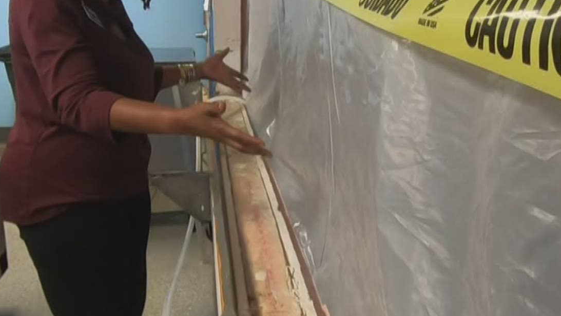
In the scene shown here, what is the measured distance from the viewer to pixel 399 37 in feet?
1.39

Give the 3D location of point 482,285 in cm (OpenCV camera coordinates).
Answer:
(12, 8, 32)

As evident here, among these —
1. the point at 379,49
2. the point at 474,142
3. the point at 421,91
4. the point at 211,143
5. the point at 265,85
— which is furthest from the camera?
the point at 211,143

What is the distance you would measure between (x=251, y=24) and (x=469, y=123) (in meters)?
1.49

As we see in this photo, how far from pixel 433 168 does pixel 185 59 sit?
9.15ft

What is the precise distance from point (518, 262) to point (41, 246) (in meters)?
1.05

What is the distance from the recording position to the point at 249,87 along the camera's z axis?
4.89 feet

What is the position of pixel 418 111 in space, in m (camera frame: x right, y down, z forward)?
(0.10, -0.03, 0.40)

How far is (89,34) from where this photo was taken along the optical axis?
1.02 metres

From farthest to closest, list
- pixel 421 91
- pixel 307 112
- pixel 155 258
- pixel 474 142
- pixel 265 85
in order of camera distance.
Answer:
1. pixel 155 258
2. pixel 265 85
3. pixel 307 112
4. pixel 421 91
5. pixel 474 142

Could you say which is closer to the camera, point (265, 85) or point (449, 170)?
point (449, 170)

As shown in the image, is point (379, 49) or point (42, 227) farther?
point (42, 227)

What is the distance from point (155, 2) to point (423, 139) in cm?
400

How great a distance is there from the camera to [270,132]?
117 cm

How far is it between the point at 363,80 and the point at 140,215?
89cm

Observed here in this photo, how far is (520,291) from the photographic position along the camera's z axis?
0.94 feet

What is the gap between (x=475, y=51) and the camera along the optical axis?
0.29 meters

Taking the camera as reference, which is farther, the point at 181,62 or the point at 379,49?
the point at 181,62

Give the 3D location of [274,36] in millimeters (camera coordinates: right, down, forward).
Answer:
(-12, -271, 1199)

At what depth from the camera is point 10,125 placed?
14.1ft

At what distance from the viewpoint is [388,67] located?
0.45 metres

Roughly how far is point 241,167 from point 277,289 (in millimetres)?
515

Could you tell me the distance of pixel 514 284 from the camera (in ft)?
0.95
